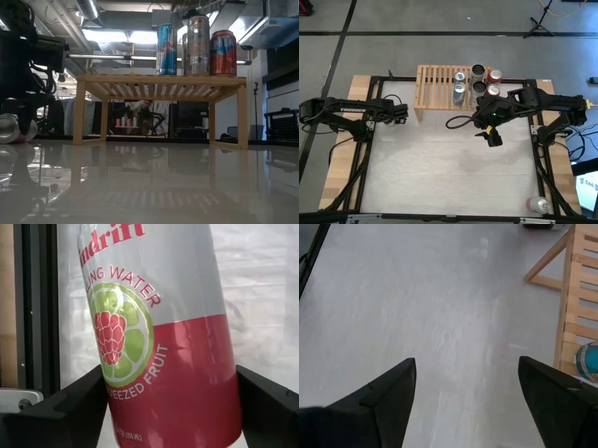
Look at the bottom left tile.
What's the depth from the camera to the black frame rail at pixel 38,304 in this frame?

about 14.0 cm

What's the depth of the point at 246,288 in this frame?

about 12.8 cm

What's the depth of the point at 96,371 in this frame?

about 9.5 cm

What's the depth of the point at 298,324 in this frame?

about 12.4 cm

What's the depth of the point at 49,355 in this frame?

about 14.6 cm

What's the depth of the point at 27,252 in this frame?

about 14.1 cm

